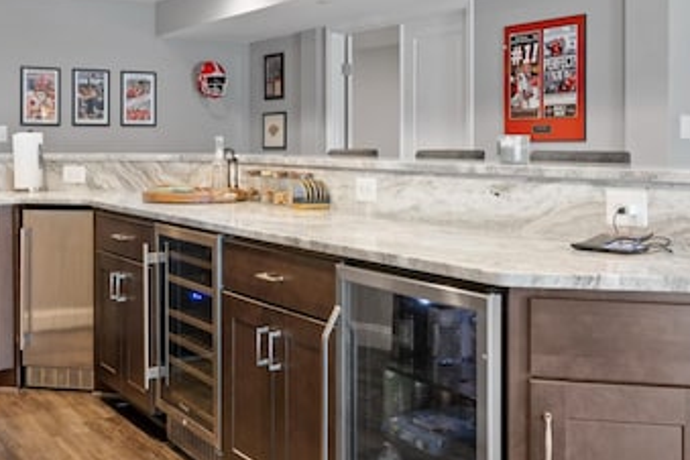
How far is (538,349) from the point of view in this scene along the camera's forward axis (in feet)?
6.18

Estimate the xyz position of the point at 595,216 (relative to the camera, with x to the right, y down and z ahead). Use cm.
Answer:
(72, -4, 250)

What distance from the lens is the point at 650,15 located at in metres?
4.07

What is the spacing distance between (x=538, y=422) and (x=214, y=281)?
1.42 m

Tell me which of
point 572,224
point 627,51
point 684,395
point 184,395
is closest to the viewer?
point 684,395

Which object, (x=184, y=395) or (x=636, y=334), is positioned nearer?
(x=636, y=334)

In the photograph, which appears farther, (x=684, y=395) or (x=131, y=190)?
(x=131, y=190)

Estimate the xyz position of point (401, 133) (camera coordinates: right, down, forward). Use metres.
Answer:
(0.39, -0.66, 5.85)

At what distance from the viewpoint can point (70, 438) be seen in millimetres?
3568

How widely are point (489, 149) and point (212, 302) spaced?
247 centimetres

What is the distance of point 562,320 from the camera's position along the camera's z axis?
1.88 meters

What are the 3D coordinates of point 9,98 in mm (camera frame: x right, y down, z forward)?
(-2434, -951, 6159)

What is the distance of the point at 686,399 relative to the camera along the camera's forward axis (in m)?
1.83

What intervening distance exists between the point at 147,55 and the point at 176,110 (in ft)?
1.64

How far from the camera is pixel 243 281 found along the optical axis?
2834mm

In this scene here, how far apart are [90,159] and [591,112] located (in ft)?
9.44

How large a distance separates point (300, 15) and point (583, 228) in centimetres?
369

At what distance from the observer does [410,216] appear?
123 inches

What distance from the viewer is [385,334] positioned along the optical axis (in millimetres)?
2291

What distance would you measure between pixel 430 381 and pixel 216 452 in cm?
117

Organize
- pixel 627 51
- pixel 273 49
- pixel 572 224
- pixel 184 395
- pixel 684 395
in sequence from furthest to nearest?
pixel 273 49, pixel 627 51, pixel 184 395, pixel 572 224, pixel 684 395

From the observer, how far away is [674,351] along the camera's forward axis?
72.1 inches

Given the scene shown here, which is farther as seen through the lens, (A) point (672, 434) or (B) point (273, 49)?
(B) point (273, 49)
